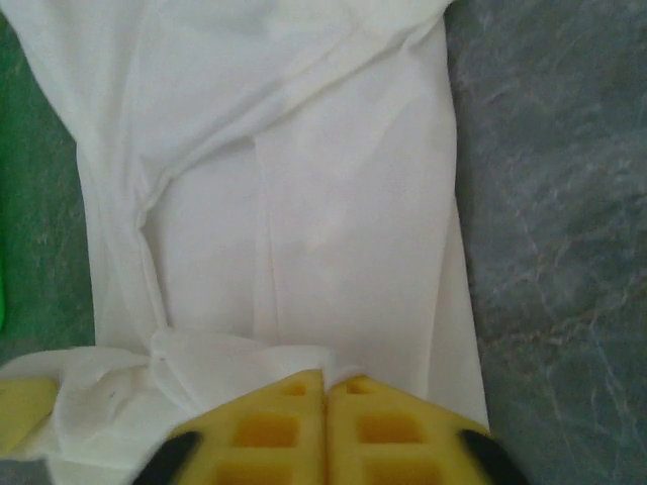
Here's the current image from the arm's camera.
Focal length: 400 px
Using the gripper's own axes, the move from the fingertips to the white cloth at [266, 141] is 2.7 cm left, 3.5 cm up and 10.6 cm forward.
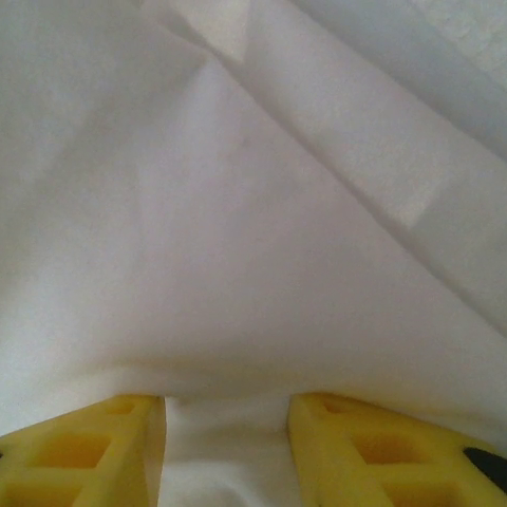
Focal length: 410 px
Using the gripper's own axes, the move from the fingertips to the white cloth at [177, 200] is 1.1 cm left, 4.3 cm up and 1.7 cm forward.
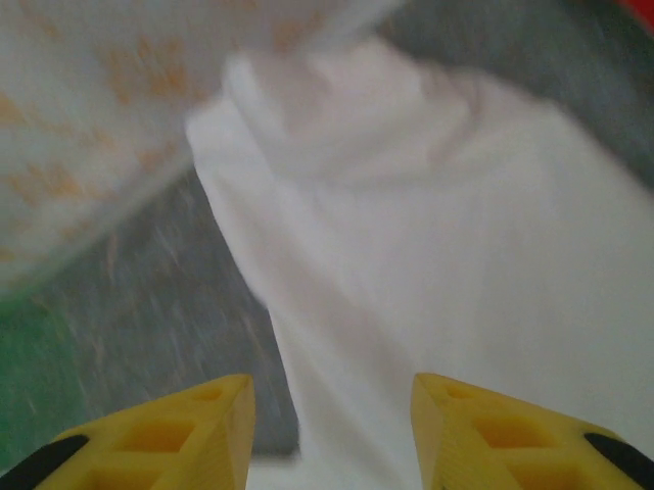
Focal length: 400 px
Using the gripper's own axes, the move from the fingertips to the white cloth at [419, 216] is 3.6 cm right, 0.9 cm up and 8.5 cm forward.
